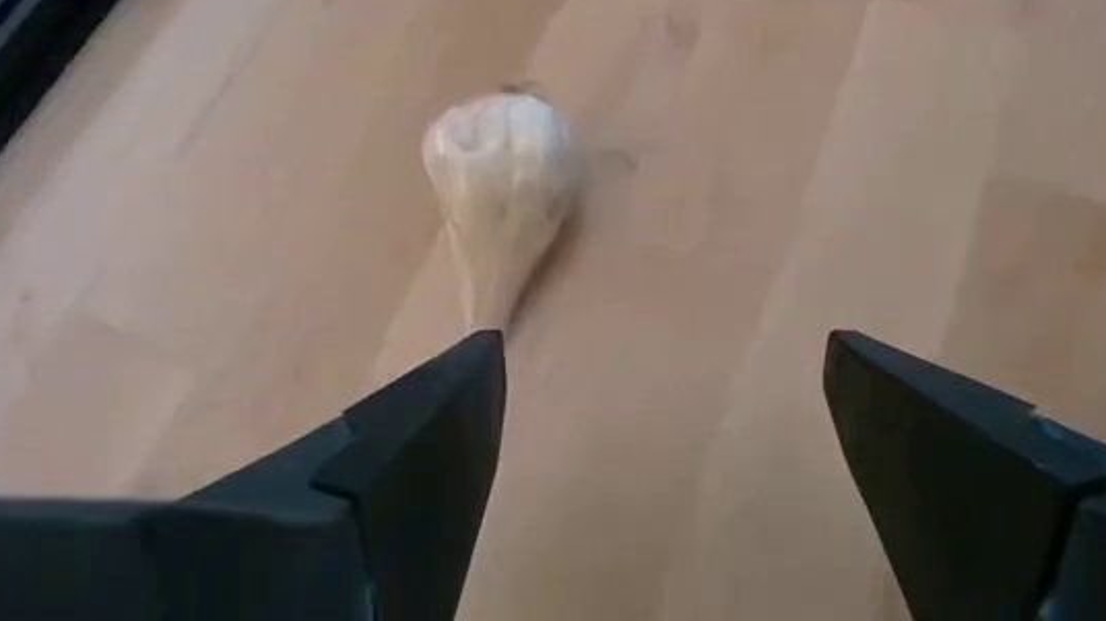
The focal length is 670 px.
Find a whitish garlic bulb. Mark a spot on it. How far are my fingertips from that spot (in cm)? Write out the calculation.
Where the fingertips would meet: pixel (670, 373), depth: about 11.0 cm
Whitish garlic bulb: pixel (494, 178), depth: about 16.3 cm
Ahead = object depth - fingertip depth = 16.3 - 11.0 = 5.3 cm
Right of the fingertips: about -3.8 cm
Down from the fingertips: about -3.8 cm
Distance = sqrt(ahead^2 + right^2 + down^2) = sqrt(5.3^2 + (-3.8)^2 + (-3.8)^2) = 7.5 cm
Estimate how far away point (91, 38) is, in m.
0.242
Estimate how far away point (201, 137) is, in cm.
22.1
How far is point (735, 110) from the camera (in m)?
0.201
